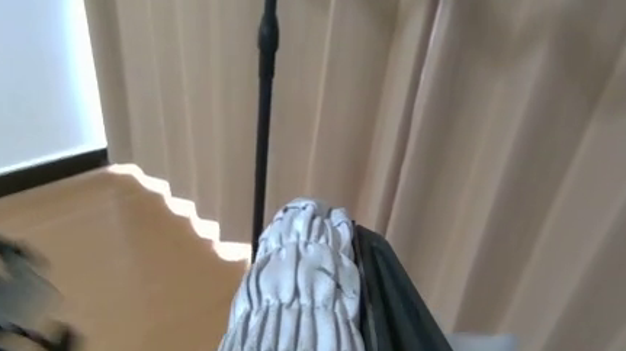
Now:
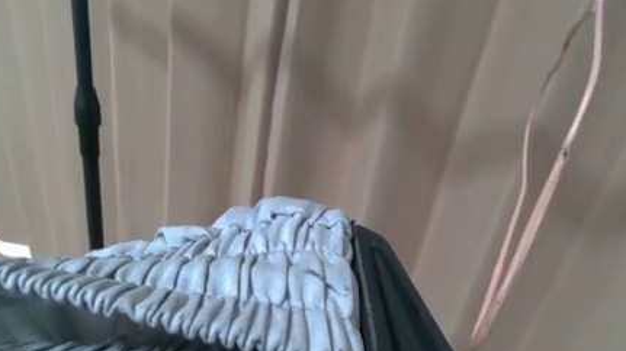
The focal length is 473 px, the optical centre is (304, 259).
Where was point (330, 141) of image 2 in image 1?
[481, 74]
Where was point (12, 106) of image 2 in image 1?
[179, 47]
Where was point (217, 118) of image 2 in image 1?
[371, 53]
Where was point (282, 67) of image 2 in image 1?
[442, 1]
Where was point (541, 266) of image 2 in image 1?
out of view
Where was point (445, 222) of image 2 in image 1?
[591, 155]
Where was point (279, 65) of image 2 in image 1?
[439, 0]
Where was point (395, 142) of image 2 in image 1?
[549, 74]
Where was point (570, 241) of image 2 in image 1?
out of view
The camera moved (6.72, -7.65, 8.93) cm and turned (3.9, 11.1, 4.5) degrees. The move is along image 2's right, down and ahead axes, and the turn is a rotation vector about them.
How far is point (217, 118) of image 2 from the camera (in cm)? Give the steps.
Match in image 1: (371, 53)
Lens distortion: small
Corrected for the turn = (371, 53) rotated by (-3.9, -11.1, -4.5) degrees = (264, 90)
Shift in x = 264 − 217 = 47 px
Pixels from centre = 264 − 304 = -40 px
Depth = (focal length × move right − pixels from centre × move ahead) ÷ shift = (473 × 6.72 − (-40) × 8.93) ÷ 47 = (3178.56 − (-357.2)) ÷ 47 = 3535.76 ÷ 47 = 75.2 cm
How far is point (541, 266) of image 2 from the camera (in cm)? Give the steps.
Match in image 1: out of view, so can't triangulate
Depth by eye ≈ 63.5 cm
